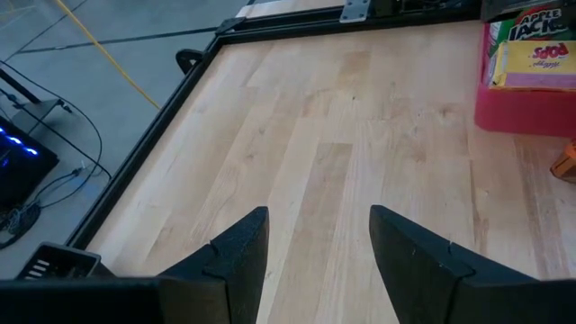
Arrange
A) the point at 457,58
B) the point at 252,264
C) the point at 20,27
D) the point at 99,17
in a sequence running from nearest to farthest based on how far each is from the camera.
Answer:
1. the point at 252,264
2. the point at 457,58
3. the point at 99,17
4. the point at 20,27

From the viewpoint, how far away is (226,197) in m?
0.40

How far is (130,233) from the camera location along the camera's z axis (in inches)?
16.05

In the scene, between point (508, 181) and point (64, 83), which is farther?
point (64, 83)

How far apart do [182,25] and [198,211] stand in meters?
3.18

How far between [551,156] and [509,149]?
37 mm

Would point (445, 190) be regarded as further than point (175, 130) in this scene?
No

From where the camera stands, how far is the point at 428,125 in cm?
38.3

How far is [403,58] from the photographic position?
478mm

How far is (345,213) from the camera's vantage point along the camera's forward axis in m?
0.34

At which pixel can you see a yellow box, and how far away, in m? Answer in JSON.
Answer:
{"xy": [531, 58], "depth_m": 0.262}

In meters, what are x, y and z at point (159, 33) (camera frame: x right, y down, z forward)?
(-1.371, -1.377, 3.031)

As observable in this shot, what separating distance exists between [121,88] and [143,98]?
38.2 centimetres

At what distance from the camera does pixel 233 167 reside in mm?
432

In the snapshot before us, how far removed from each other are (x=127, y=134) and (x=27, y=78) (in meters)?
2.11

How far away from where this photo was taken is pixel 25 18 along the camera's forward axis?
177.15 inches

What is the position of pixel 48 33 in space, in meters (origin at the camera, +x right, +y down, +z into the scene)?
(-3.389, -1.836, 4.029)

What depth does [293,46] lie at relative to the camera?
590 mm
